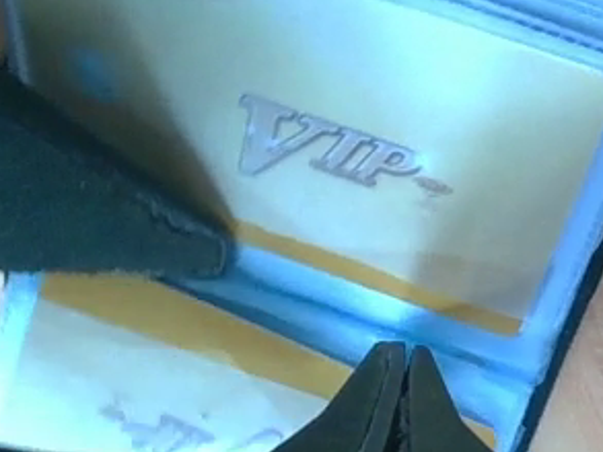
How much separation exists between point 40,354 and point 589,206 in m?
0.10

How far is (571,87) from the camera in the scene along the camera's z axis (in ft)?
0.39

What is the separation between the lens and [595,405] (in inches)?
5.95

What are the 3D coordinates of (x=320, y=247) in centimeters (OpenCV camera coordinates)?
(0.4, 0.4, 14.6)

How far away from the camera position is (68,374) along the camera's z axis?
0.17 meters

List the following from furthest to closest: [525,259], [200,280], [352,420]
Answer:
[200,280]
[525,259]
[352,420]

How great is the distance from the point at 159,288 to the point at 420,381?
58 mm

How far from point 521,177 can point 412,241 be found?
21 mm

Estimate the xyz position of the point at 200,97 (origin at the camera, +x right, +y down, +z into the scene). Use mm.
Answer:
(-14, -19, 138)

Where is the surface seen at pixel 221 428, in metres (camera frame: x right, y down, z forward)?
(-0.014, 0.037, 0.163)

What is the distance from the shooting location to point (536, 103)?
0.12 m

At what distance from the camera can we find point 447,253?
0.14 meters

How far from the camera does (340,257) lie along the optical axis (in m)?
0.15

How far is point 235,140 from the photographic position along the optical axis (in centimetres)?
14.0

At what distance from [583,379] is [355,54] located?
0.07 meters

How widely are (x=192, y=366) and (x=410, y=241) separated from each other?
1.89 inches

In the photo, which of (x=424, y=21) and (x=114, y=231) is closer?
(x=424, y=21)

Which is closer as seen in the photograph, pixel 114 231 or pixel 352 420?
pixel 352 420

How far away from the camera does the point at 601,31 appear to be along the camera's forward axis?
0.378ft

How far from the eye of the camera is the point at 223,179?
0.14m

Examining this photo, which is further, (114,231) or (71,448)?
(71,448)

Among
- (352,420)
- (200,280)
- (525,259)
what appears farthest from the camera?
(200,280)

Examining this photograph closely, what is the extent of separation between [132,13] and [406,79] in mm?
41
